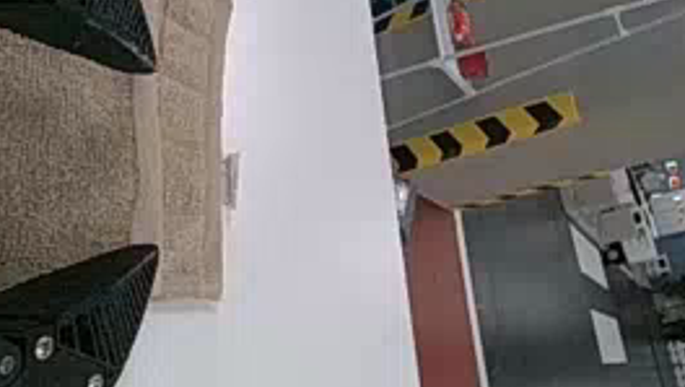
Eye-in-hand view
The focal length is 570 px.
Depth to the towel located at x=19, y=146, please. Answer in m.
0.18 m, roughly.
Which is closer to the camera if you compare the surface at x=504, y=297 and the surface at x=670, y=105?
The surface at x=670, y=105 is in front.
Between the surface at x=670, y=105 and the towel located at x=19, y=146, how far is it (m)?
Somewhere around 2.20 m.
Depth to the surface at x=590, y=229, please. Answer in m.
I'd estimate 7.03 m.
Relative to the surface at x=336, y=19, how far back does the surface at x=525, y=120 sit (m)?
Around 1.62 m, I think.
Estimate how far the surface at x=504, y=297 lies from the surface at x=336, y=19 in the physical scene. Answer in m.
It's about 3.25 m.
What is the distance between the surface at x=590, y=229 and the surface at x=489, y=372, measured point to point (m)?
The distance is about 4.83 m.
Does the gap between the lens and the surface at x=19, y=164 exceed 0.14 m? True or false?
True.
